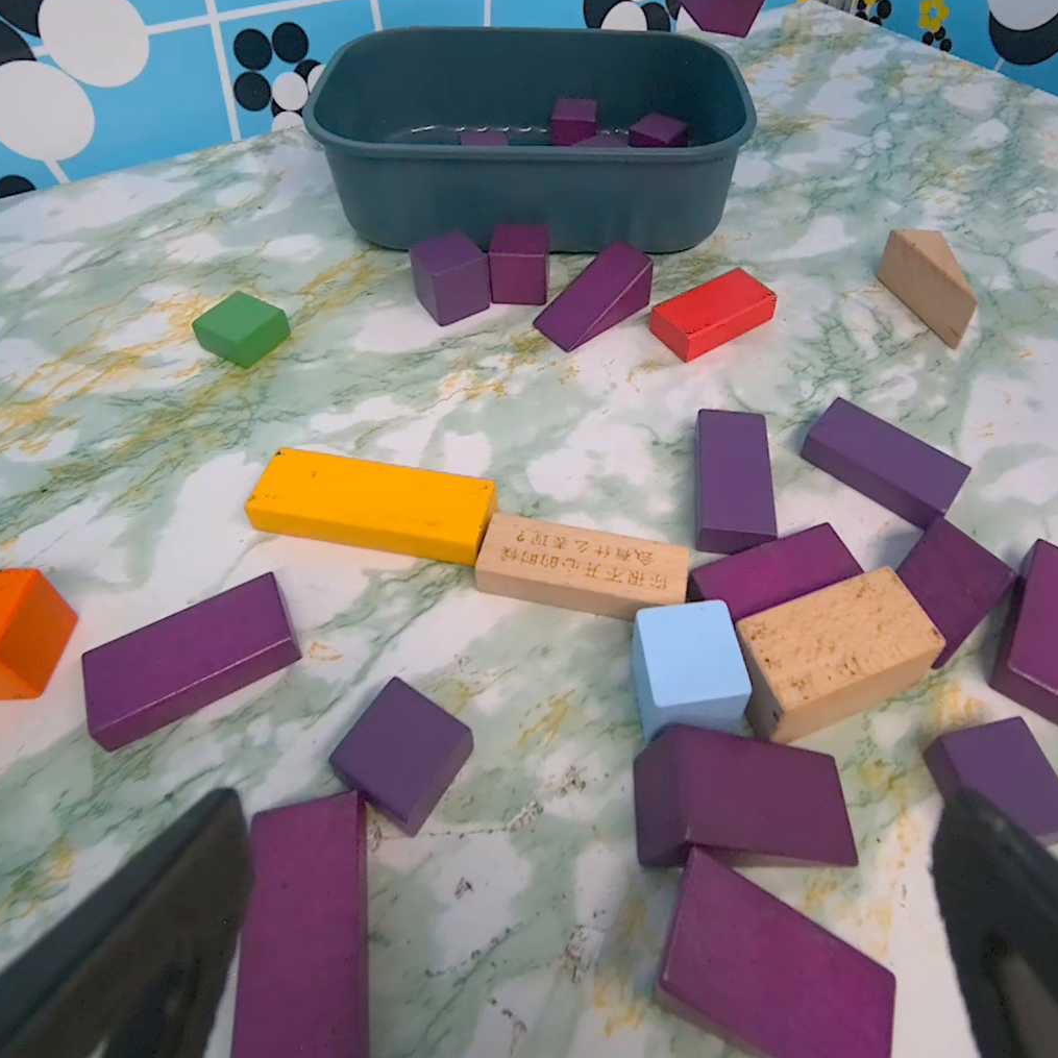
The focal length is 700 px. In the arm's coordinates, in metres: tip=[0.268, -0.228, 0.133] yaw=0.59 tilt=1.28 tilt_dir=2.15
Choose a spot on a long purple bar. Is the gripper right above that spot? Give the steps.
Long purple bar: pixel (179, 663)
Spot straight below the gripper: (566, 1008)
Offset right in the image ≈ -0.124 m
Offset up in the image ≈ 0.078 m
Image right, in the arm's axes = (cos(yaw), sin(yaw)) = (cos(0.59), sin(0.59)) = (0.831, 0.556)
Image up, in the arm's axes = (-sin(yaw), cos(yaw)) = (-0.556, 0.831)
Move = offset right × image right + offset up × image up = -0.124 × (0.831, 0.556) + 0.078 × (-0.556, 0.831) = (-0.146, -0.004) m
Target = tip + move = (0.268, -0.228) + (-0.146, -0.004) = (0.122, -0.232) m
Distance to move = √((-0.146)² + (-0.004)²) = 0.146 m
Lined up (within 0.02 m)? 0.146 ≥ 0.02, so no
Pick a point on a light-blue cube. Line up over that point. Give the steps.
Light-blue cube: pixel (693, 685)
Spot straight below the gripper: (566, 1008)
Offset right in the image ≈ 0.037 m
Offset up in the image ≈ 0.066 m
Image right, in the arm's axes = (cos(yaw), sin(yaw)) = (cos(0.59), sin(0.59)) = (0.831, 0.556)
Image up, in the arm's axes = (-sin(yaw), cos(yaw)) = (-0.556, 0.831)
Move = offset right × image right + offset up × image up = 0.037 × (0.831, 0.556) + 0.066 × (-0.556, 0.831) = (-0.006, 0.075) m
Target = tip + move = (0.268, -0.228) + (-0.006, 0.075) = (0.262, -0.153) m
Distance to move = √((-0.006)² + 0.075²) = 0.075 m
Already lined up (within 0.02 m)? 0.075 ≥ 0.02, so no
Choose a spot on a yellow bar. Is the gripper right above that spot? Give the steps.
Yellow bar: pixel (380, 507)
Spot straight below the gripper: (566, 1008)
Offset right in the image ≈ -0.072 m
Offset up in the image ≈ 0.139 m
Image right, in the arm's axes = (cos(yaw), sin(yaw)) = (cos(0.59), sin(0.59)) = (0.831, 0.556)
Image up, in the arm's axes = (-sin(yaw), cos(yaw)) = (-0.556, 0.831)
Move = offset right × image right + offset up × image up = -0.072 × (0.831, 0.556) + 0.139 × (-0.556, 0.831) = (-0.137, 0.075) m
Target = tip + move = (0.268, -0.228) + (-0.137, 0.075) = (0.131, -0.153) m
Distance to move = √((-0.137)² + 0.075²) = 0.156 m
Lined up (within 0.02 m)? 0.156 ≥ 0.02, so no
